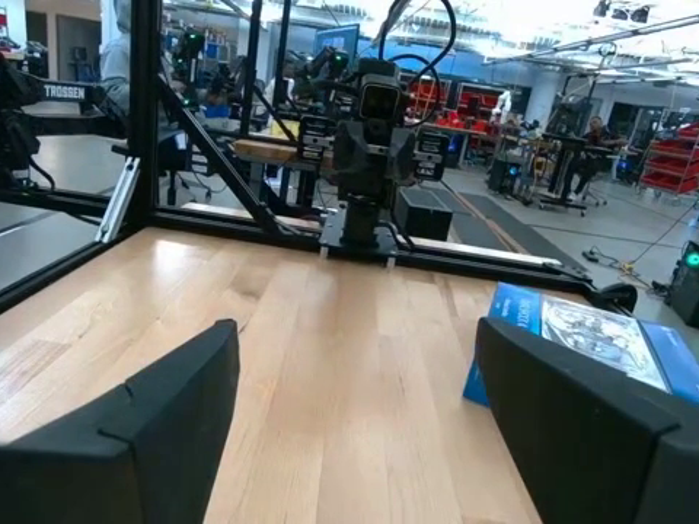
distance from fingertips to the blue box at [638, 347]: 44.3 cm.
